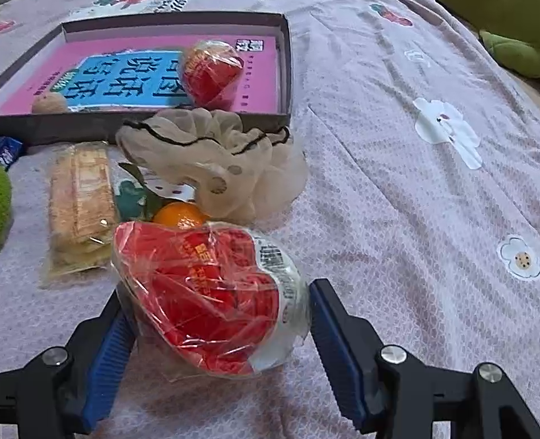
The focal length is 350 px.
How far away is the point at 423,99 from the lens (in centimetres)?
31.0

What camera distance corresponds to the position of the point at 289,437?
0.126 metres

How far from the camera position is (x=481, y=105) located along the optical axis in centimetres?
31.7

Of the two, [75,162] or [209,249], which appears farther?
[75,162]

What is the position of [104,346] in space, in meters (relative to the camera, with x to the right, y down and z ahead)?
(-0.042, 0.034, 0.079)

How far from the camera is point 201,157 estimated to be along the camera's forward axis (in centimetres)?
15.4

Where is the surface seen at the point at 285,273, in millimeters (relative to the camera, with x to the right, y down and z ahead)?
(5, 17, 109)

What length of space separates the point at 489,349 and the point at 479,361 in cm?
1.0

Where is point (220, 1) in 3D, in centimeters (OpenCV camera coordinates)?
(-6.9, -33.8, 46.5)

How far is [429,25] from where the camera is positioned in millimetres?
463

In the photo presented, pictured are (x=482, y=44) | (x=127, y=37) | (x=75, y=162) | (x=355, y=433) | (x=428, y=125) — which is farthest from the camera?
(x=482, y=44)

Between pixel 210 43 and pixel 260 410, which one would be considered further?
pixel 210 43

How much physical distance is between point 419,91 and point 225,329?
0.322 meters

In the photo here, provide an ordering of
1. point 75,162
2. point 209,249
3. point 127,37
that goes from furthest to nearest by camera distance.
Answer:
point 127,37, point 75,162, point 209,249

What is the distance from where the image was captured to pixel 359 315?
16.5cm

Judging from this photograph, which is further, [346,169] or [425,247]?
[346,169]

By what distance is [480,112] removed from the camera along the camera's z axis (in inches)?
12.14

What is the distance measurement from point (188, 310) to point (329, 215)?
5.14 inches

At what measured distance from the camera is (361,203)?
0.706ft

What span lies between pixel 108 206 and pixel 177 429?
0.370ft

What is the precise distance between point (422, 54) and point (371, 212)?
0.301 m

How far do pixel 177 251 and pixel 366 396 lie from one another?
2.56 inches

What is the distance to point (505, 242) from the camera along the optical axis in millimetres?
194
